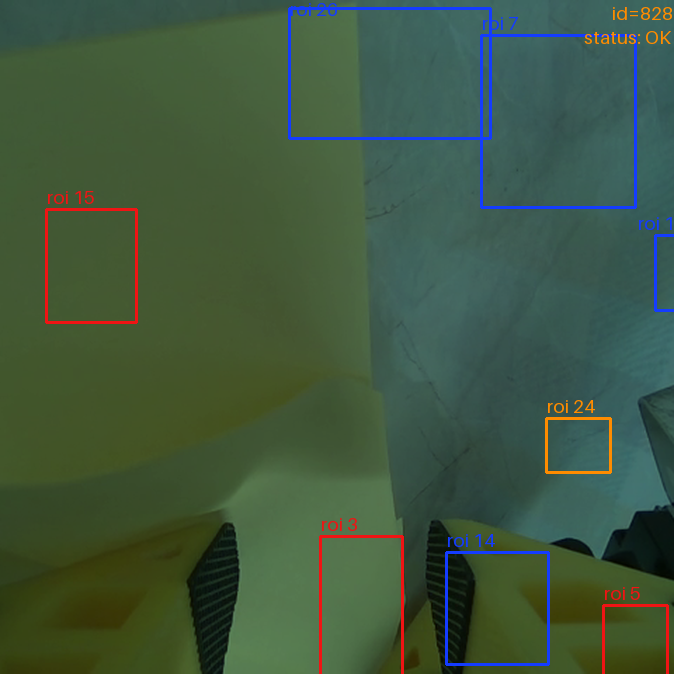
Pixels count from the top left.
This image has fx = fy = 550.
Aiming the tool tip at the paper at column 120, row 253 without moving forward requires 1.0 inches left and 2.1 inches up.
